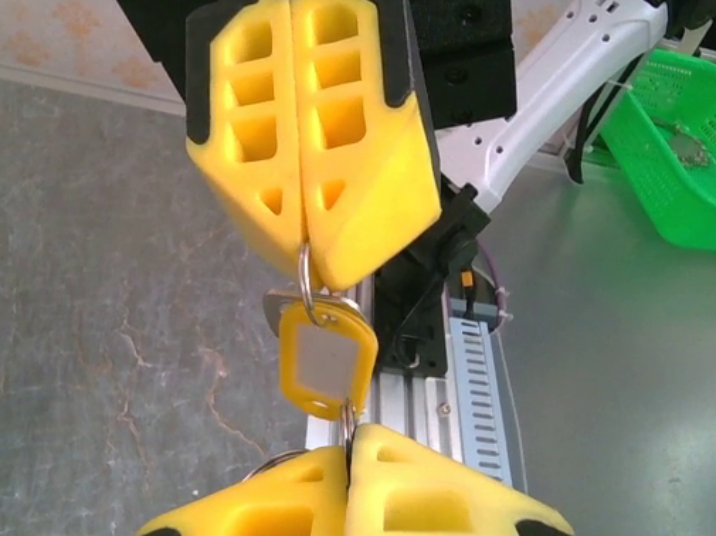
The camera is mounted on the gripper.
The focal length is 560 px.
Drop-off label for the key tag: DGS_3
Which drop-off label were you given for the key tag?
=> DGS_3
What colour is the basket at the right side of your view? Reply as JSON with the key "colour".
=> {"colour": "green"}
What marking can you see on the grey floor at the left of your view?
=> The grey floor has thin, brownish, crack-like streaks running across it.
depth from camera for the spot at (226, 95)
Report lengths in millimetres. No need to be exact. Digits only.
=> 119
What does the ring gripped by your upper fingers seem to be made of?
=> The ring seems to be made of metal.
